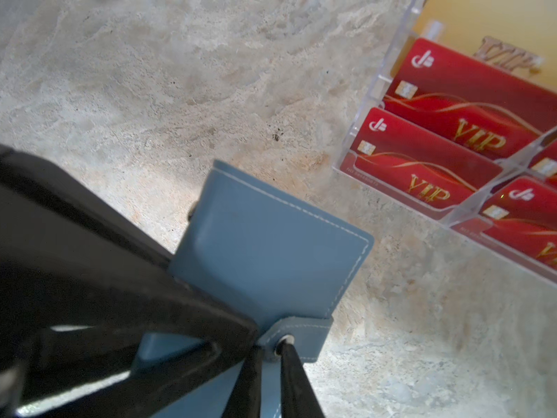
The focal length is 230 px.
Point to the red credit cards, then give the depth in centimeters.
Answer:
[419,170], 17.3 centimeters

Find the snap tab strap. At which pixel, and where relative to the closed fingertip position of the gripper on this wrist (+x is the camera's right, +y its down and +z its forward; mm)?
(301,336), offset (15, -9, 1)

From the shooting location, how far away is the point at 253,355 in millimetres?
78

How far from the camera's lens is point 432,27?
14.2cm

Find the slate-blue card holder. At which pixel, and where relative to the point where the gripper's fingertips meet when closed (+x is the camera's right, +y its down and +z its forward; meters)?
[271,246], offset (0.003, -0.045, -0.014)

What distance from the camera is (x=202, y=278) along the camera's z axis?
0.220 ft

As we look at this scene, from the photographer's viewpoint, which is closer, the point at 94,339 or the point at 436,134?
the point at 94,339

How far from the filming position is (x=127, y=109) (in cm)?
23.1

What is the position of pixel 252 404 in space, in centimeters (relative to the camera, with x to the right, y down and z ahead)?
(-0.7, 4.9, 5.8)

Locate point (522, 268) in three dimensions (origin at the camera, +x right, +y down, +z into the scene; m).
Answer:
(0.184, 0.043, 0.184)

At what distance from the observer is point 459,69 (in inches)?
5.52

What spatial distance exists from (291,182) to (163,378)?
0.541 ft

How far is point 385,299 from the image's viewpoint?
18.8cm

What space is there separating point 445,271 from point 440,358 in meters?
0.062

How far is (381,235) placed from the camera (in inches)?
7.72

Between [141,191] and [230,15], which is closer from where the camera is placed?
[141,191]

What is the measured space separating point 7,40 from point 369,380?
0.479 meters

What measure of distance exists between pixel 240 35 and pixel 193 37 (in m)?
0.046

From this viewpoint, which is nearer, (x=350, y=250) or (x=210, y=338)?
(x=210, y=338)

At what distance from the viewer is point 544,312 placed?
180 mm
